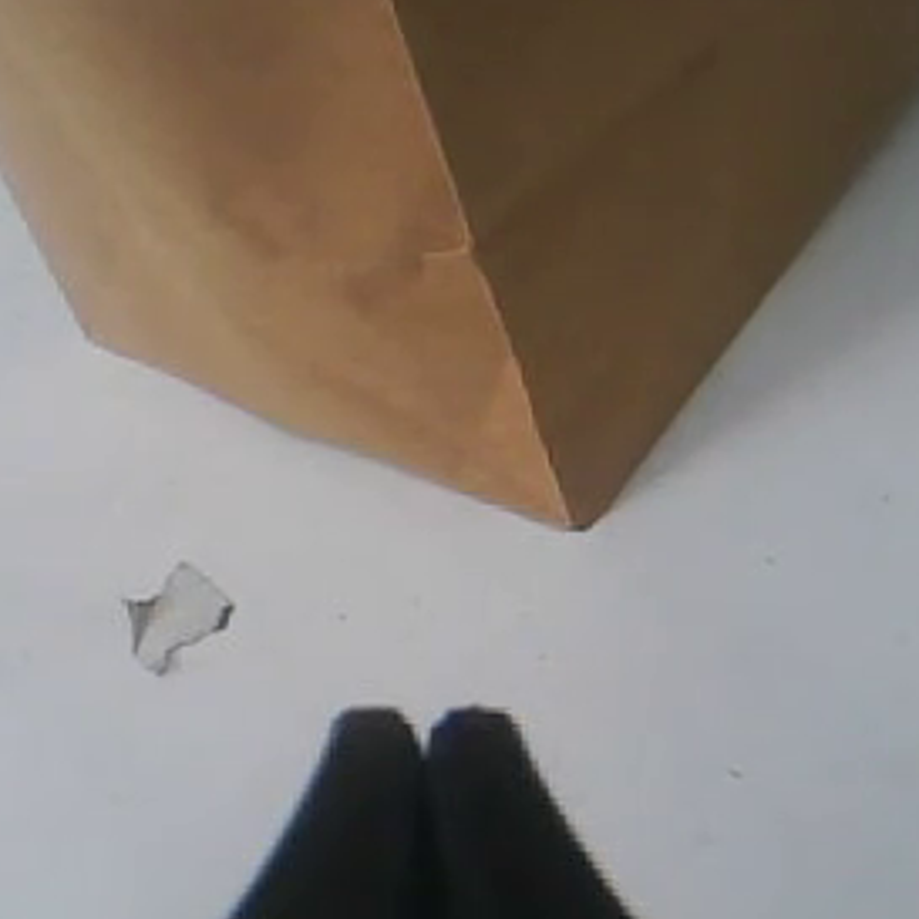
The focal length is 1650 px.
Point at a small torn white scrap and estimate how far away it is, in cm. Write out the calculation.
Pixel: (190, 607)
Opposite edges: (133, 649), (215, 584)
Size in the image = √((215 − 133)² + (649 − 584)²) = 105 px
True size ≈ 2.0 cm
Distance = focal length × true size / size in the image = 1650 × 2.0 / 105 = 31.4 cm
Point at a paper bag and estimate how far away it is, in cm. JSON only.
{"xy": [422, 25], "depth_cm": 23.2}
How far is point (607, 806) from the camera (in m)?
0.269
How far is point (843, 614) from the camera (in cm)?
28.4
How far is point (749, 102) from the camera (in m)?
0.300
